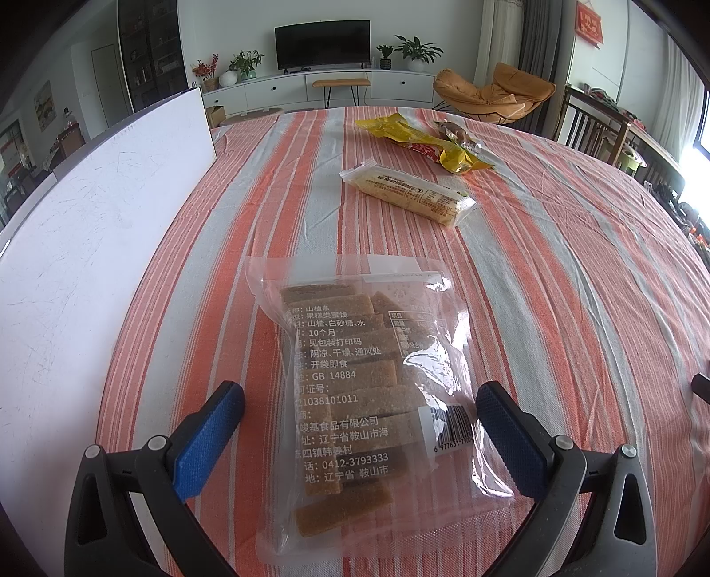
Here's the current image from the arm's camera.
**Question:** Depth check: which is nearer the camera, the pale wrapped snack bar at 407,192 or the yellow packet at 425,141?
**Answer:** The pale wrapped snack bar

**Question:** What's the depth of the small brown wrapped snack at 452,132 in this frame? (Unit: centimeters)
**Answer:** ~25.9 cm

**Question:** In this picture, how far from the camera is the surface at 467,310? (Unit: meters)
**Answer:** ~0.140 m

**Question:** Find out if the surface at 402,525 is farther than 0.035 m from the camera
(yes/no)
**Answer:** Yes

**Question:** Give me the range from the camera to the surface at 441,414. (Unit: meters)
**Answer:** ~0.091 m

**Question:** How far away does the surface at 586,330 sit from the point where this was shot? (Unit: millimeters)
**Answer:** ~130 mm

